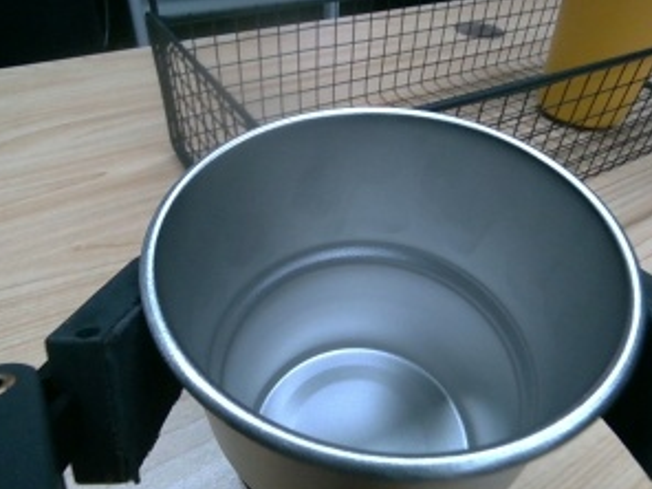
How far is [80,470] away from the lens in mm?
67

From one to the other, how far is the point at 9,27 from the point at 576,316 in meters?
1.754

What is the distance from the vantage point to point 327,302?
0.398ft

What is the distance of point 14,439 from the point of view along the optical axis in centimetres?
5.0

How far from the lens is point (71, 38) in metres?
1.379

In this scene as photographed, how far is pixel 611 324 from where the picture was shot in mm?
69

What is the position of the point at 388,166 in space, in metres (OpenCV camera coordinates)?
(0.013, -0.016, 0.098)

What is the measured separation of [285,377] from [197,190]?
6.3 cm

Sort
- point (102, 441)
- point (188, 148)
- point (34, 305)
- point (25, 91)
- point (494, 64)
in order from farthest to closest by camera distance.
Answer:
point (494, 64) → point (25, 91) → point (188, 148) → point (34, 305) → point (102, 441)

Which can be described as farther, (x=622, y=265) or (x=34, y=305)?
(x=34, y=305)

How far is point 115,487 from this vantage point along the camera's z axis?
0.147m

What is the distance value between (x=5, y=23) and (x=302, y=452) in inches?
69.44

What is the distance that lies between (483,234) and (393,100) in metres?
0.269

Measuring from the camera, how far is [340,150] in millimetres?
95

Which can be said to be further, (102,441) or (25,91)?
(25,91)

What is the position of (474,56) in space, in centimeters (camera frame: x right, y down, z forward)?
(12.9, -16.3, 41.2)

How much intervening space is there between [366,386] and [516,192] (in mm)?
64

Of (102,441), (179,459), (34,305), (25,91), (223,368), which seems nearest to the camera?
(102,441)

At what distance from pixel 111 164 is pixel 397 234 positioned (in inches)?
8.69

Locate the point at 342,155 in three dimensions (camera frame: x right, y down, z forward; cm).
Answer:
(0.3, -1.8, 9.6)

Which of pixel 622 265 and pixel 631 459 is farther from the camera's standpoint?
pixel 631 459

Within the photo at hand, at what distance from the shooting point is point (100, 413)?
0.064 m

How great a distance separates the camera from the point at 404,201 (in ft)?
0.338
